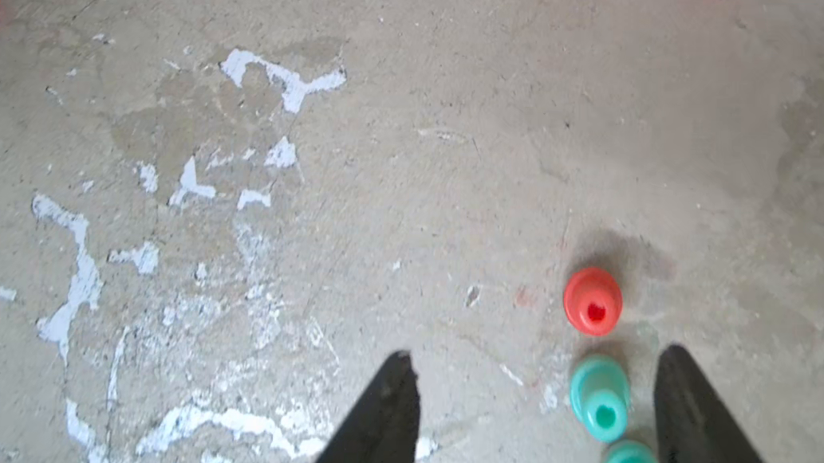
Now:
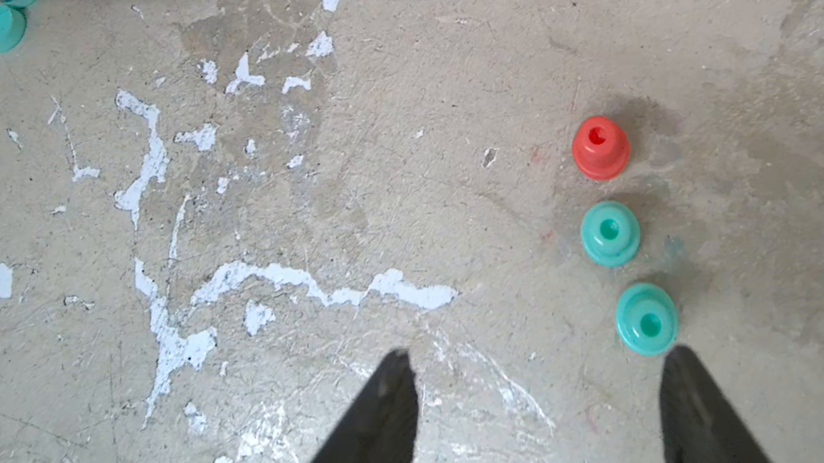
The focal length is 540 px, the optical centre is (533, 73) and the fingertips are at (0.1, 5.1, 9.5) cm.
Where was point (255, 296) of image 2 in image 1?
[212, 445]
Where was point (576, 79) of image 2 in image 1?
[567, 212]
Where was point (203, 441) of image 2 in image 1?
out of view
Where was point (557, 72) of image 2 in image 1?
[547, 203]
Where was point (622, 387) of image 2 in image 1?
out of view
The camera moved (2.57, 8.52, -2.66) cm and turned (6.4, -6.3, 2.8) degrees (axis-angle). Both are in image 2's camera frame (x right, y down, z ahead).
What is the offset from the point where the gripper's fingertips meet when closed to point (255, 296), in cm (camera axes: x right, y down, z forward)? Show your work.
Match in image 1: (212, 445)
Lens distortion: small
With the camera's turn undone = (212, 445) rotated by (-6.4, 6.3, -2.8) degrees = (284, 531)
Shift in y = 531 - 296 = 235 px
Pixels from centre = 531 - 73 = 458 px
Depth = (focal length × move down - pixels from centre × move ahead) / shift = (540 × 8.52 - 458 × (-2.66)) / 235 = (4600.8 - (-1218.28)) / 235 = 5819.08 / 235 = 24.8 cm
Right of the camera ≈ -12.8 cm
Down from the camera ≈ 9.6 cm
Offset = (right, down, depth) - fingertips = (-12.8, 9.6, 24.8) - (0.1, 5.1, 9.5) = (-12.9, 4.5, 15.3) cm
Between the fingers? no
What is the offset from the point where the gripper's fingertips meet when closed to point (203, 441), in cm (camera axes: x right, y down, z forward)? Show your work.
Match in image 1: out of view, so can't triangulate
Estimated depth ≈ 24.1 cm
Right of the camera ≈ -14.8 cm
Down from the camera ≈ 15.4 cm
Offset = (right, down, depth) - fingertips = (-14.8, 15.4, 24.1) - (0.1, 5.1, 9.5) = (-14.9, 10.3, 14.6) cm
Between the fingers? no
